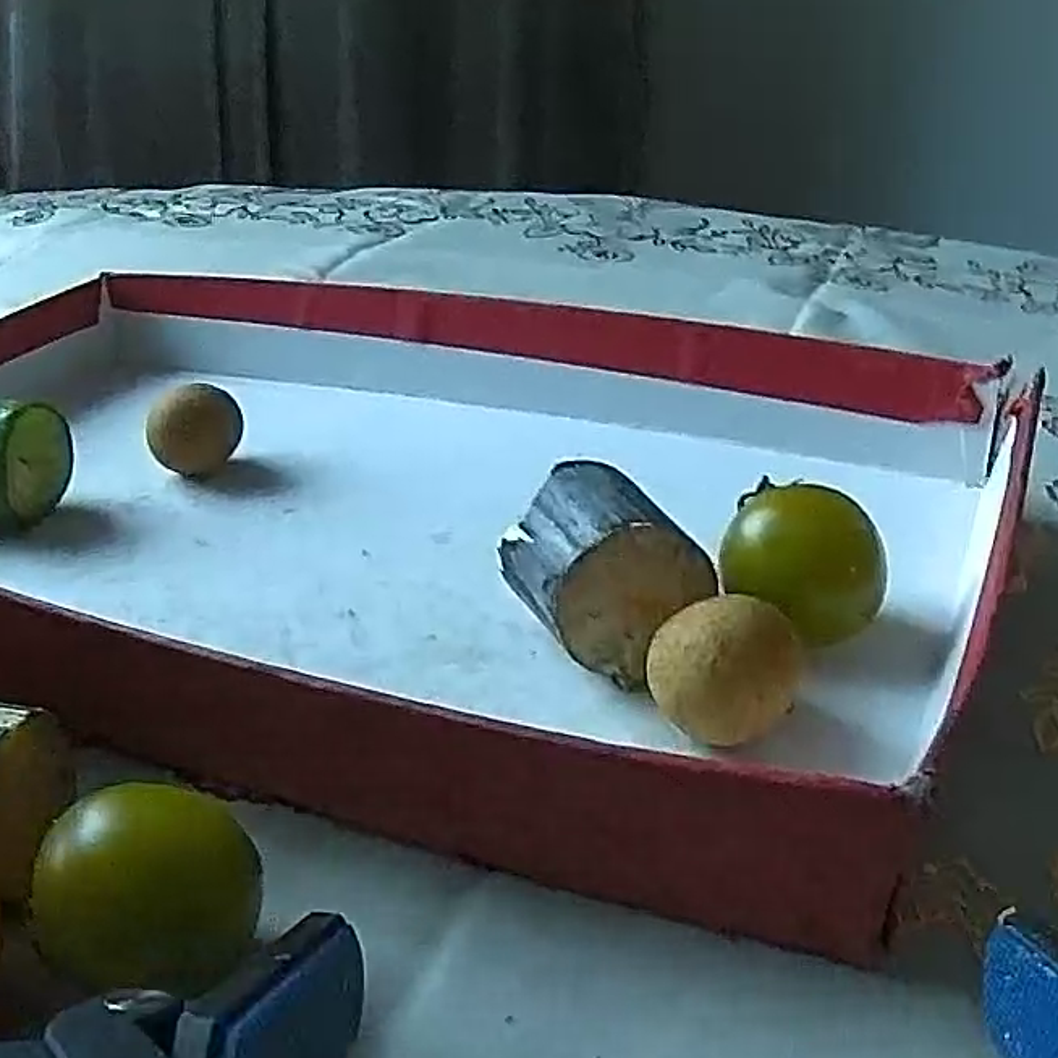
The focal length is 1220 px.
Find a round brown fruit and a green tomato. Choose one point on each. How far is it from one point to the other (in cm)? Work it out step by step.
Round brown fruit: at (727, 665), depth: about 21.7 cm
Green tomato: at (798, 549), depth: about 24.5 cm
Offset in the image plane: about 2.8 cm
Depth offset = 24.5 - 21.7 = 2.8 cm
Straight-line distance = sqrt(offset in the image plane^2 + depth offset^2) = sqrt(2.8^2 + 2.8^2) = 4.0 cm
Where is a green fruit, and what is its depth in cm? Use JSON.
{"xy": [151, 877], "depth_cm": 15.8}
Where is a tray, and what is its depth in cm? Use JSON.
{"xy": [303, 628], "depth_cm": 26.1}
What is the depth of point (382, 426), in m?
0.35
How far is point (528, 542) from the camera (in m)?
0.24
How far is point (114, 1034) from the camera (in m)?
0.09
